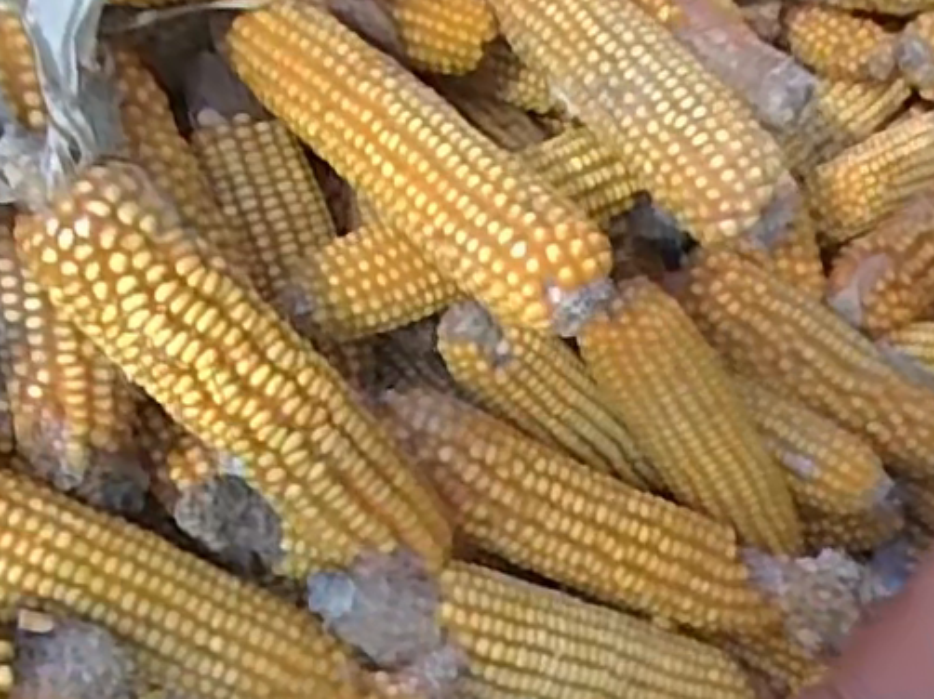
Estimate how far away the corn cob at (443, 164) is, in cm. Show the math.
Opposite edges: (241, 12), (597, 299)
True size ≈ 16.8 cm
Size in the image = √((597 − 241)² + (299 − 12)²) = 457 px
Focal length ≈ 1140 px
Depth = focal length × true size / size in the image = 1140 × 16.8 / 457 = 41.9 cm
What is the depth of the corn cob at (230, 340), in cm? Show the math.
Opposite edges: (68, 183), (436, 564)
True size ≈ 18.3 cm
Size in the image = √((436 − 68)² + (564 − 183)²) = 530 px
Depth = focal length × true size / size in the image = 1140 × 18.3 / 530 = 39.4 cm
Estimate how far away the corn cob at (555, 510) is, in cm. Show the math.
Opposite edges: (394, 432), (779, 615)
True size ≈ 17.2 cm
Size in the image = √((779 − 394)² + (615 − 432)²) = 426 px
Depth = focal length × true size / size in the image = 1140 × 17.2 / 426 = 46.0 cm
